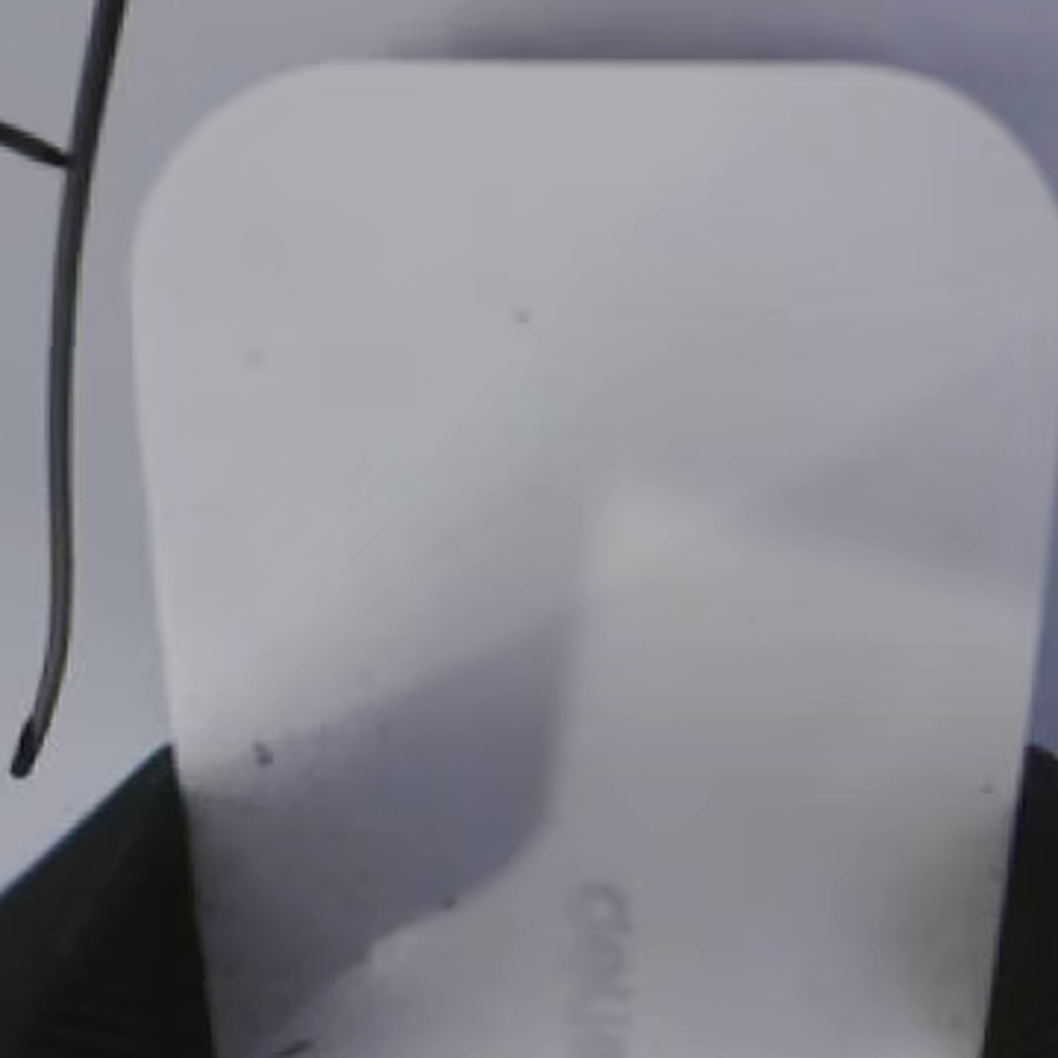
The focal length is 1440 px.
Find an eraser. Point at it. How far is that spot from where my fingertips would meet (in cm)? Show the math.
Where the fingertips would meet: pixel (595, 830), depth ≈ 12.1 cm
Eraser: pixel (603, 556), depth ≈ 9.9 cm
Ahead = object depth − fingertip depth = 9.9 − 12.1 = -2.2 cm
Right of the fingertips ≈ 0.1 cm
Down from the fingertips ≈ -2.3 cm
Straight-line distance = √(ahead² + right² + down²) = √((-2.2)² + 0.1² + (-2.3)²) = 3.2 cm
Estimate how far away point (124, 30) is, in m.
0.120
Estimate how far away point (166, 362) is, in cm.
9.5
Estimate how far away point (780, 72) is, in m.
0.092
